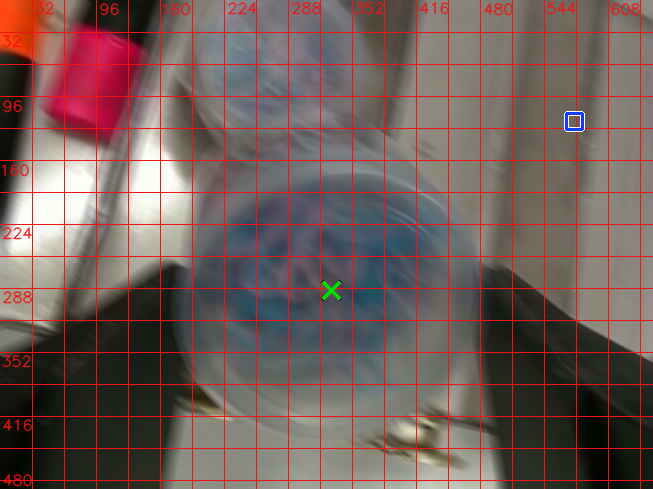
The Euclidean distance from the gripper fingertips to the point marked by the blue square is 16.3 centimeters.
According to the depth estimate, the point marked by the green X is 13.7 centimeters from the camera.
